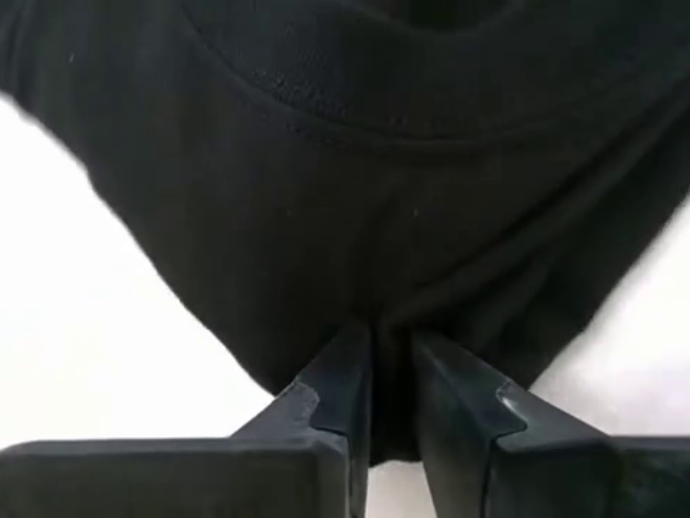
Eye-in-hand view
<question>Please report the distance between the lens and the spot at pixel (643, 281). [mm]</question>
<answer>~109 mm</answer>
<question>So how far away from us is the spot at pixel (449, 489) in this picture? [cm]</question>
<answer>~7.7 cm</answer>
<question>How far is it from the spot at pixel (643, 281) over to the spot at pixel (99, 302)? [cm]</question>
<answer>~16.3 cm</answer>
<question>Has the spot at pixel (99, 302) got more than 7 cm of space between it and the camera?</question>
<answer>Yes</answer>
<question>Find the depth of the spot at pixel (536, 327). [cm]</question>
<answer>~11.2 cm</answer>
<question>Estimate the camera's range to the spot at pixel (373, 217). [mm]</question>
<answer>~126 mm</answer>
